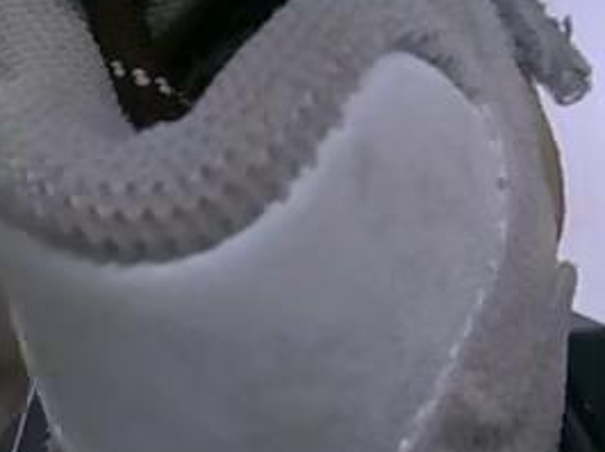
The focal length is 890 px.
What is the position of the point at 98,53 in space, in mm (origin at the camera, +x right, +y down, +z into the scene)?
(-15, -13, 66)

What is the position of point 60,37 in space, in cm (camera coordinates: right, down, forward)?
(-1.7, -1.3, 6.4)

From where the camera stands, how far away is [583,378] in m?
0.075

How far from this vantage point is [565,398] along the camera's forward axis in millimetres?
73

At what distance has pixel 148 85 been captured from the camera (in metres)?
0.066

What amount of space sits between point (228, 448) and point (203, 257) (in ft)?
0.039

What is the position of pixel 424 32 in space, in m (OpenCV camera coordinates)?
(0.008, -0.013, 0.061)

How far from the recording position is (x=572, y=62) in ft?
0.272

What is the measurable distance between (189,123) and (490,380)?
2.6cm

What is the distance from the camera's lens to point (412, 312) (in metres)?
0.057

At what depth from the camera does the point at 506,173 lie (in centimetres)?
6.3

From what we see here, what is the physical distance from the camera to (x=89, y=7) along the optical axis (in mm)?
68

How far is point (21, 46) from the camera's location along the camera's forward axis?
0.207 ft

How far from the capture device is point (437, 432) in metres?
0.058
